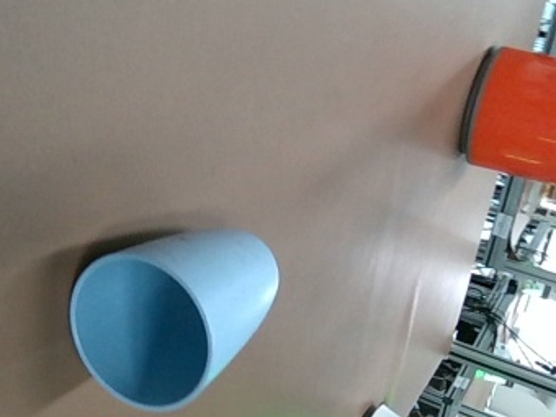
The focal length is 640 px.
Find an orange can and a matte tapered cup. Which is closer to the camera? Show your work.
Orange can: at (542, 113), depth ≈ 88.2 cm
Matte tapered cup: at (167, 309), depth ≈ 34.5 cm
Comparison: 34.5 < 88.2
Answer: matte tapered cup
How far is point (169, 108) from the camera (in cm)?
31.9
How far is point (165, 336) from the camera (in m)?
0.34
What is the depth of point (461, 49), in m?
0.80
